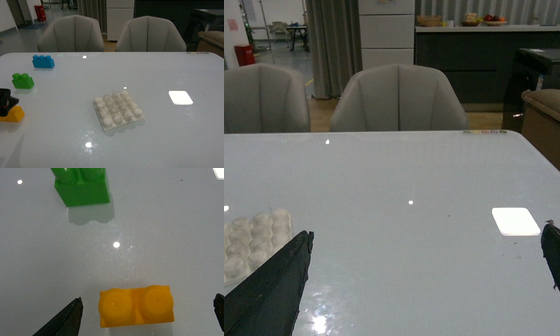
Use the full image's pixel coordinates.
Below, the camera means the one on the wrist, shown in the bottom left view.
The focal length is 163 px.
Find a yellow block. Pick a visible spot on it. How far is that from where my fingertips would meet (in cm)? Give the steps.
Where the fingertips would meet: at (142, 295), depth ≈ 10.2 cm
Yellow block: at (137, 306), depth ≈ 13.7 cm
Forward = object depth - fingertip depth = 13.7 - 10.2 = 3.5 cm
Right of the fingertips ≈ -0.2 cm
Down from the fingertips ≈ 1.7 cm
Distance = sqrt(forward^2 + right^2 + down^2) = sqrt(3.5^2 + (-0.2)^2 + 1.7^2) = 3.9 cm
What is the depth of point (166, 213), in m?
0.237
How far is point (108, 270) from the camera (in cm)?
20.7
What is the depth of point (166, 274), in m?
0.202
